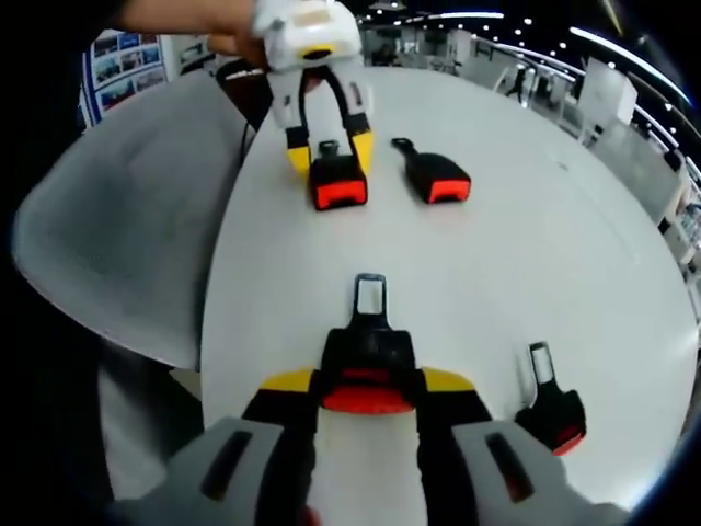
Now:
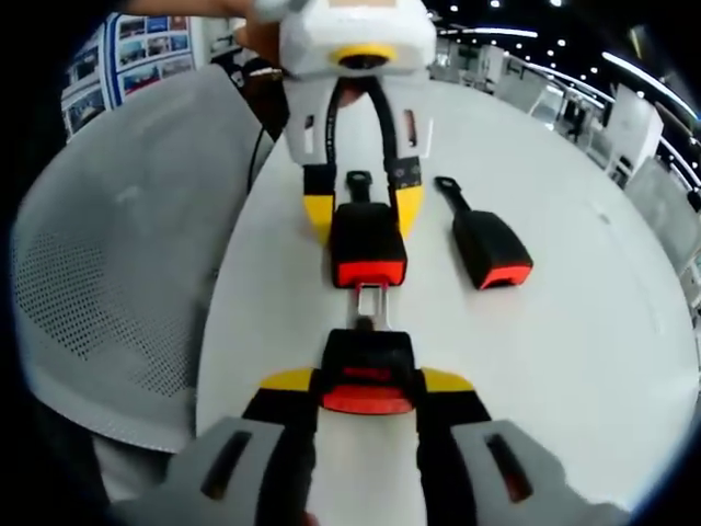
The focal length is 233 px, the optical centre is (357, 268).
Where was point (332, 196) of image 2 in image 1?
[308, 148]
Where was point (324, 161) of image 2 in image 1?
[300, 124]
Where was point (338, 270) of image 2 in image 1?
[317, 192]
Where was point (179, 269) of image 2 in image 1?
[190, 221]
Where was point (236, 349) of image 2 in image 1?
[240, 264]
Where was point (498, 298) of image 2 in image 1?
[445, 212]
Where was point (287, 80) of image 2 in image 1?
[270, 74]
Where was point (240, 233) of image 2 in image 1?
[237, 194]
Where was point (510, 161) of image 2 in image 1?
[464, 124]
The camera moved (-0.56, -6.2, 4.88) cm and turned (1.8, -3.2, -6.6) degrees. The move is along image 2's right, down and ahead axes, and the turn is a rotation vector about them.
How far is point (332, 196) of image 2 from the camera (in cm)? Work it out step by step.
Same point in image 1: (308, 148)
Lens distortion: too large to triangulate
Depth ≈ 15.6 cm
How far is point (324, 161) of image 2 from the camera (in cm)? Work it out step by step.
Same point in image 1: (300, 124)
Lens distortion: too large to triangulate
Depth ≈ 14.0 cm
